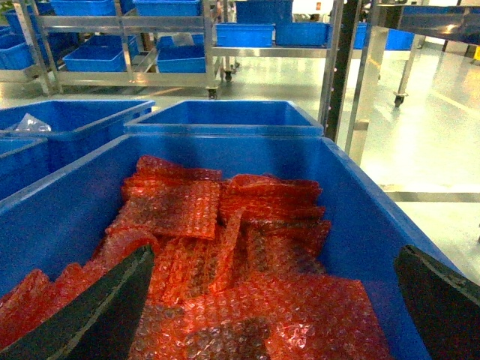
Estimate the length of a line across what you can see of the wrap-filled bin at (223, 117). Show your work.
Real size: about 35.1 cm
Opposite edges: (144, 116), (314, 119)
Size in pixels = sqrt((314 - 144)^2 + (119 - 116)^2) = 170 px
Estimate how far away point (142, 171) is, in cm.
47.3
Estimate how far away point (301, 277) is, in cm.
27.3
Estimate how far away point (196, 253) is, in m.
0.349
